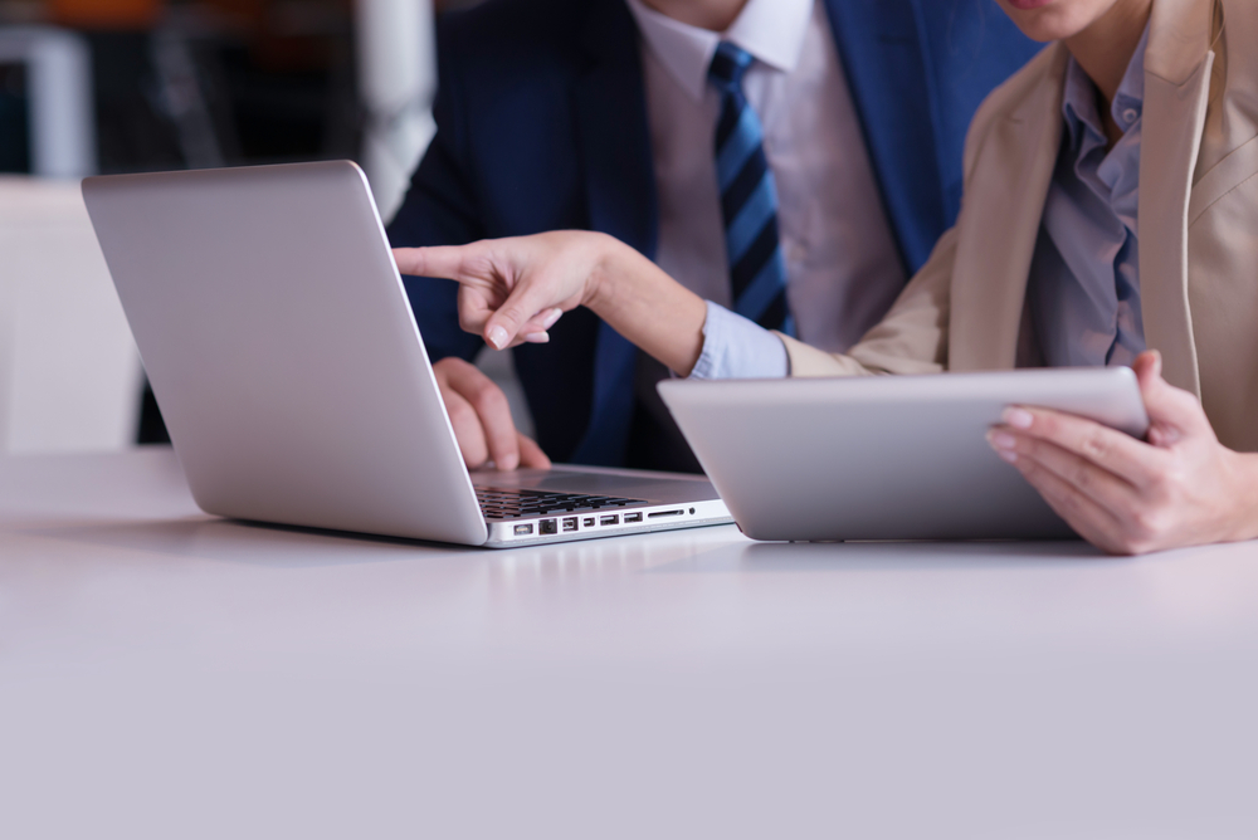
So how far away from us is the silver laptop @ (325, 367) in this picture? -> The distance between the lens and the silver laptop @ (325, 367) is 38.8 inches.
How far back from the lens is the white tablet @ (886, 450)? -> The white tablet @ (886, 450) is at a depth of 35.9 inches.
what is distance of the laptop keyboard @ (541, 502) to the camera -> By my estimate, the laptop keyboard @ (541, 502) is 41.7 inches from the camera.
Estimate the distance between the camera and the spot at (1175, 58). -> From the lens, the spot at (1175, 58) is about 48.1 inches away.
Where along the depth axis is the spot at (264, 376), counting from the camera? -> In camera coordinates, the spot at (264, 376) has a depth of 40.3 inches.
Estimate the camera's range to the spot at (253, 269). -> The distance from the camera to the spot at (253, 269) is 38.7 inches.
